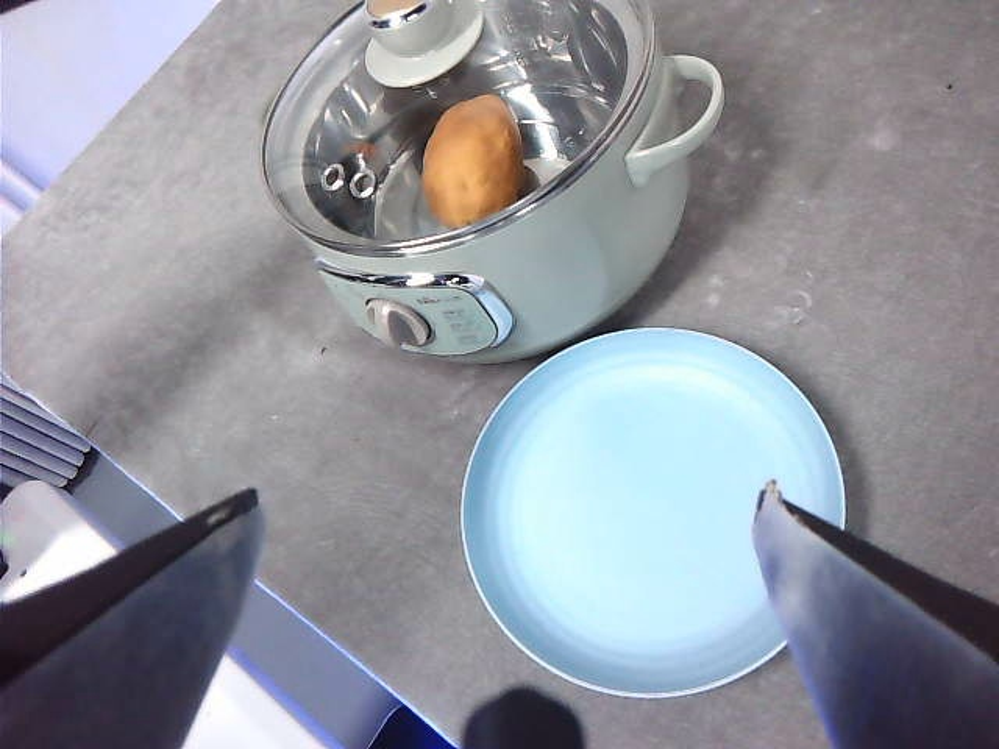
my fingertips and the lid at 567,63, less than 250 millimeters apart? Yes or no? No
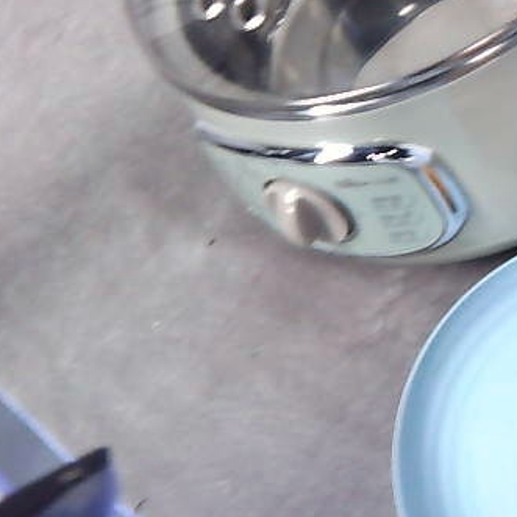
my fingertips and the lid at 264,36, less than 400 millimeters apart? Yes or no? Yes
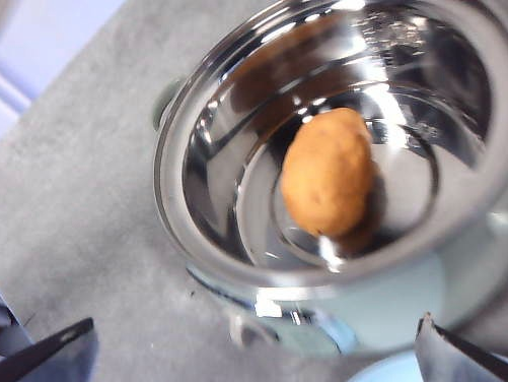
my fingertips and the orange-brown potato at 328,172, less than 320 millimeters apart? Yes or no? Yes
